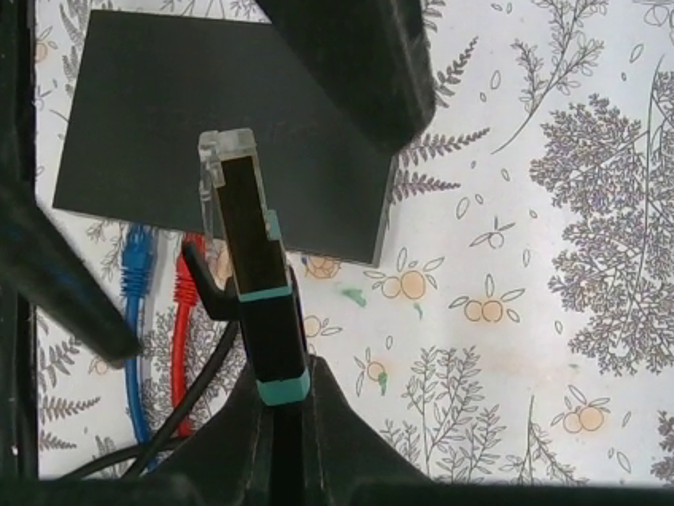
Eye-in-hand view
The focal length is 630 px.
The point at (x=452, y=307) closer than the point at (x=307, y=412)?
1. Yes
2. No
2
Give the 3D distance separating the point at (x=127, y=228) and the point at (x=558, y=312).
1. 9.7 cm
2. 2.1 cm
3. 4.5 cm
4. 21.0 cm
4
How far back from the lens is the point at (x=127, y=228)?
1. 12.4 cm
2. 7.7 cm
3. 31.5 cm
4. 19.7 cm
3
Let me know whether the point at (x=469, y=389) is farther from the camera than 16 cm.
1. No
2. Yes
2
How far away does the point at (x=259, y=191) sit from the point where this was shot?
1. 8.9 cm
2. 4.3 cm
1
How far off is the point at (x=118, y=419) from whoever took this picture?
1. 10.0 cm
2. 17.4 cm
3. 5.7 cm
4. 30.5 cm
4
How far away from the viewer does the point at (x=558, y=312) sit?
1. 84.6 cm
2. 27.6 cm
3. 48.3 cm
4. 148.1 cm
2
